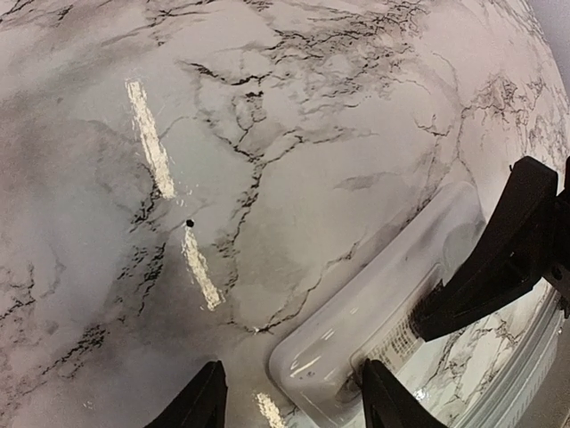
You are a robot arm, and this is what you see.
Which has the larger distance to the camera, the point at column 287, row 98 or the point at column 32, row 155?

the point at column 287, row 98

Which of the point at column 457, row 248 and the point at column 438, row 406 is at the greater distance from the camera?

the point at column 438, row 406

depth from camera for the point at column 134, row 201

0.087 m

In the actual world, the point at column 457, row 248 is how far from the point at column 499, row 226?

0.028 m

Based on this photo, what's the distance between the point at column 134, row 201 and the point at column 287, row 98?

0.068 m

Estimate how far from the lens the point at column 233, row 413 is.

0.097 m

